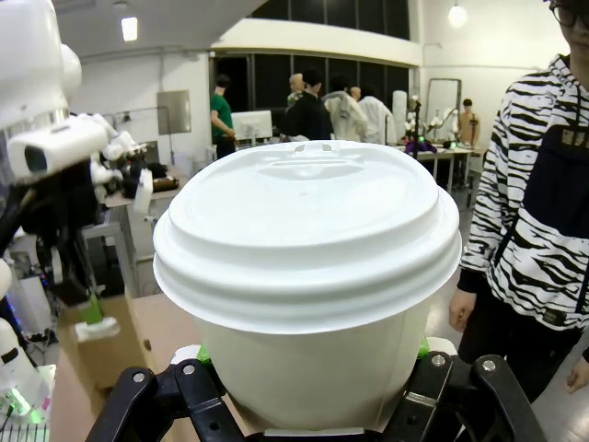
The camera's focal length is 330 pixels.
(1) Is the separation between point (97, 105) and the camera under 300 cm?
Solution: no
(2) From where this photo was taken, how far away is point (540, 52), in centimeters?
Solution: 460.0 cm, roughly.
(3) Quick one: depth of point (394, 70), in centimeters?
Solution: Looks like 792.4 cm.
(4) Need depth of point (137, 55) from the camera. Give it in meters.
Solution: 5.340 m from the camera.
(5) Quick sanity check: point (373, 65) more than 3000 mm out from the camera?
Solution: yes
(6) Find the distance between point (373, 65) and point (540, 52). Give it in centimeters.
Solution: Just about 420.1 cm.
